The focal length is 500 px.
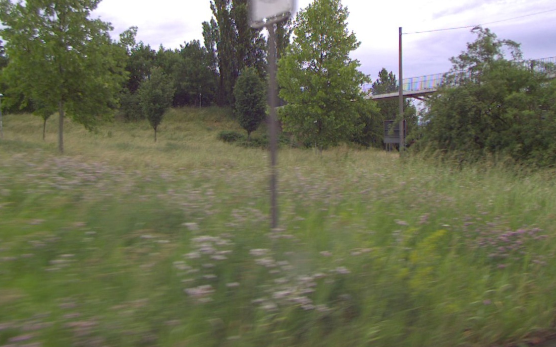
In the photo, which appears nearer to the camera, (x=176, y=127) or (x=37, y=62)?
(x=37, y=62)

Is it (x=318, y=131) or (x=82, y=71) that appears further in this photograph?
(x=318, y=131)

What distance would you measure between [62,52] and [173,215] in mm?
22495

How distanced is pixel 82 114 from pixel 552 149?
69.2ft

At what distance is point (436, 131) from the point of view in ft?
41.4

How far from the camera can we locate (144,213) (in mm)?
3854

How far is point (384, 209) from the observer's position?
595 centimetres

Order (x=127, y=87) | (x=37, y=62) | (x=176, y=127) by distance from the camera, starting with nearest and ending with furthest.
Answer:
1. (x=37, y=62)
2. (x=176, y=127)
3. (x=127, y=87)

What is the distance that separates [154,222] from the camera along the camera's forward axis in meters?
3.87

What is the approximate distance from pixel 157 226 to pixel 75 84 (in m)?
23.5

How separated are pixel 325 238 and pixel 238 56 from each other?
61.2m

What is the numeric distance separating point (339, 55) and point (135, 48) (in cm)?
4390

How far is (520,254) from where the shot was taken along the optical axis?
3858mm

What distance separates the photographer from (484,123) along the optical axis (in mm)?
13154

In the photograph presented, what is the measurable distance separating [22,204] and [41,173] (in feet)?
4.92

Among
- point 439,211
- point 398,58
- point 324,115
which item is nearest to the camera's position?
point 439,211

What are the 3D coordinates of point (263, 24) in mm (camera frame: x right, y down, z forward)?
(-113, -1114, 3823)

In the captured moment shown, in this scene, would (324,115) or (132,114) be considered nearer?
(324,115)

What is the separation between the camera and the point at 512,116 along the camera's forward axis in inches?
525

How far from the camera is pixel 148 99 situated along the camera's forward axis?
4676 cm

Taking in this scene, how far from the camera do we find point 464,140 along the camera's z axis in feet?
41.7

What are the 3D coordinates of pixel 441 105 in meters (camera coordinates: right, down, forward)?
(4.70, -1.91, 14.50)

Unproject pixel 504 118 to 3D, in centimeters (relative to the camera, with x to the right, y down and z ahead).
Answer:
(569, -135, 1276)
